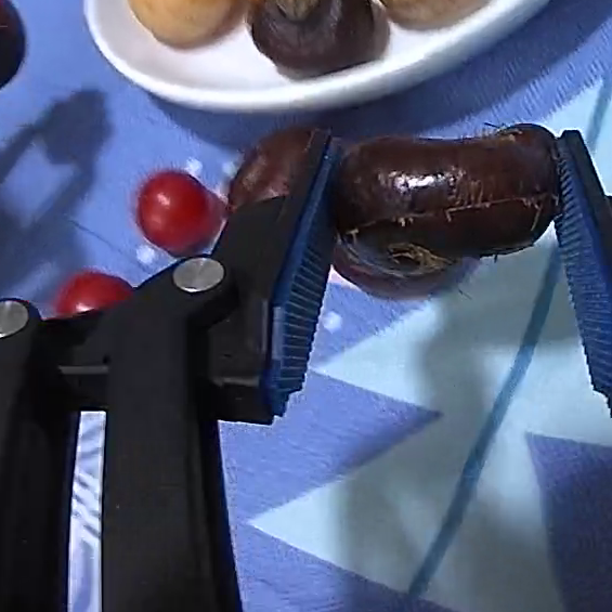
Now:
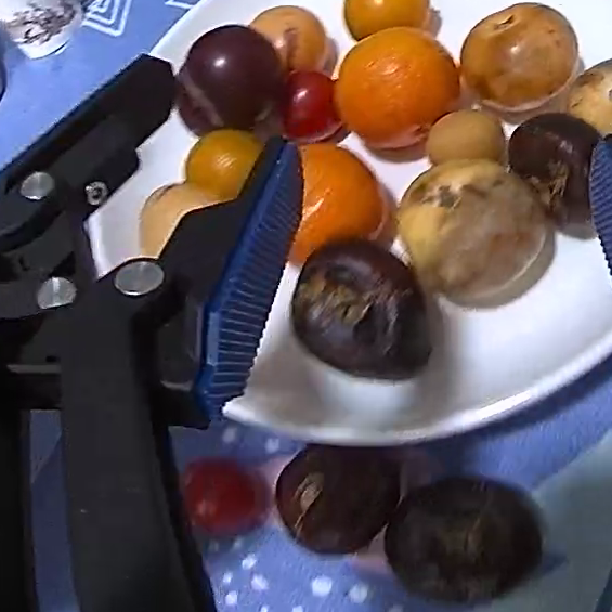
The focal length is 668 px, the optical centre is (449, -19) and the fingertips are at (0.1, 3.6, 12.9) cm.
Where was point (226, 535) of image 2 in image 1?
[179, 247]
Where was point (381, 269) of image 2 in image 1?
out of view
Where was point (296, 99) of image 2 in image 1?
out of view
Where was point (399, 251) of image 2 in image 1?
out of view
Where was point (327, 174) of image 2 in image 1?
out of view
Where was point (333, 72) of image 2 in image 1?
out of view
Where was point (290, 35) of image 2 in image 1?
out of view
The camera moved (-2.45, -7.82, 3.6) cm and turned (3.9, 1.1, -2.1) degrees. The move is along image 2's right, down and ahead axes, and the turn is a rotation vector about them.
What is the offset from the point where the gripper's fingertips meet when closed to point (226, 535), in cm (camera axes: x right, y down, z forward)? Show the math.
Match in image 1: (179, 247)
Lens distortion: too large to triangulate
Depth by eye ~ 14.9 cm
Right of the camera ~ -7.1 cm
Down from the camera ~ 17.7 cm
From the fingertips = (right, down, depth) - fingertips = (-7.1, 17.7, 14.9) - (0.1, 3.6, 12.9) = (-7.2, 14.1, 2.0) cm
Is that point where the fingertips would close? no
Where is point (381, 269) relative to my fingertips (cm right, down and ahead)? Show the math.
Match in image 1: out of view, so can't triangulate
Depth by eye ~ 18.4 cm
Right of the camera ~ -2.0 cm
Down from the camera ~ 8.5 cm
From the fingertips = (right, down, depth) - fingertips = (-2.0, 8.5, 18.4) - (0.1, 3.6, 12.9) = (-2.1, 4.9, 5.5) cm
Is that point where the fingertips would close? no
